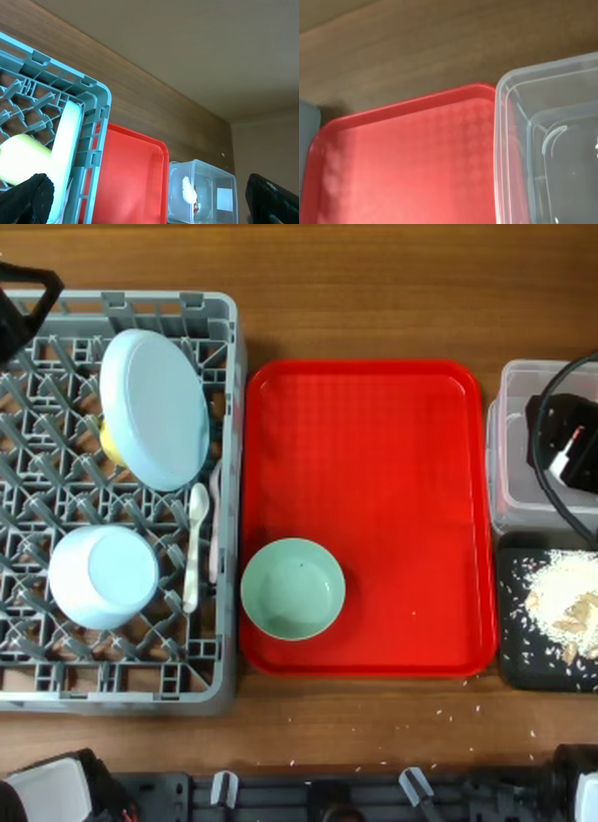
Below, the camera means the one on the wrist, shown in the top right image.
**whats closer to the camera pixel x=362, y=19 or pixel x=478, y=212**
pixel x=478, y=212

**Distance of pixel x=403, y=9 from camera < 1 m?**
yep

**Give me the range from the camera to pixel x=326, y=223.**
0.418 m

**Out of pixel x=320, y=164 and pixel x=591, y=111, which one is the farther away?**
pixel x=320, y=164

**Estimate depth: pixel x=424, y=46.**
0.470 m

